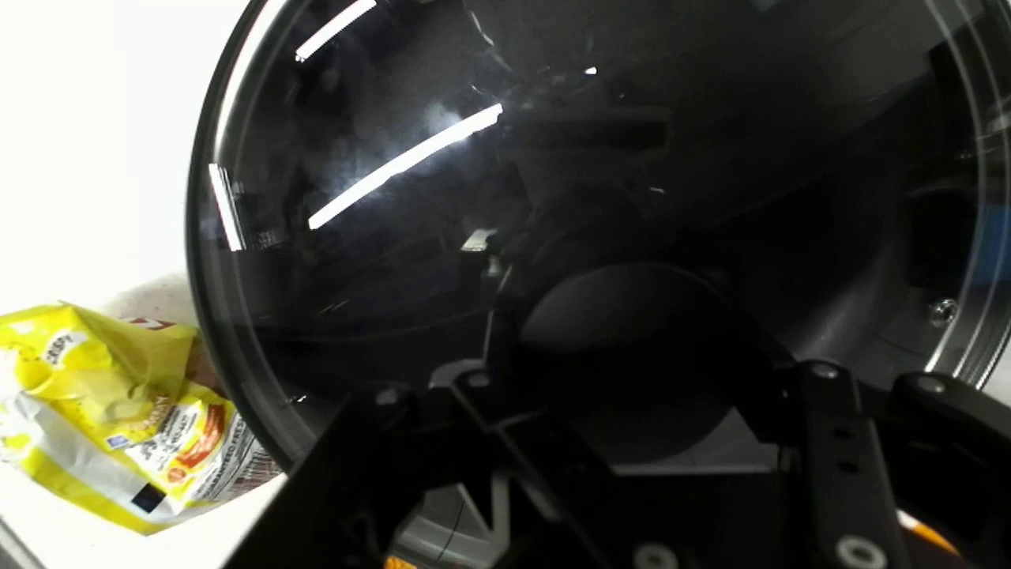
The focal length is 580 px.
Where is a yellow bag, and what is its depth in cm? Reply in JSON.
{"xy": [118, 412], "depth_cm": 22.3}
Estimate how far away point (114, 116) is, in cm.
24.4
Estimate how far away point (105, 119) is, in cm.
24.5
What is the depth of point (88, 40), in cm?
23.4
